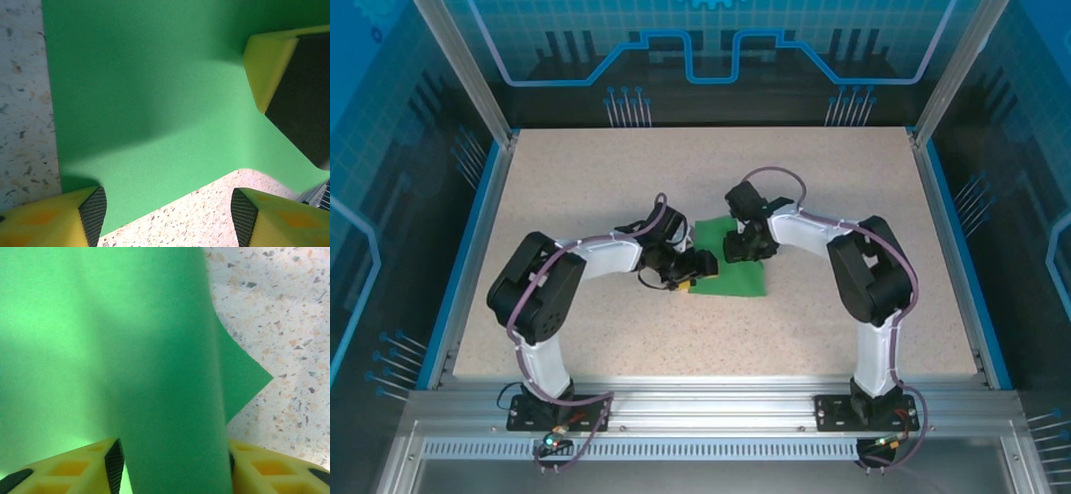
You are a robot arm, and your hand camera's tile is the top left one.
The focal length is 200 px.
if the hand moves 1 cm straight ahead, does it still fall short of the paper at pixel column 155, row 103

Yes

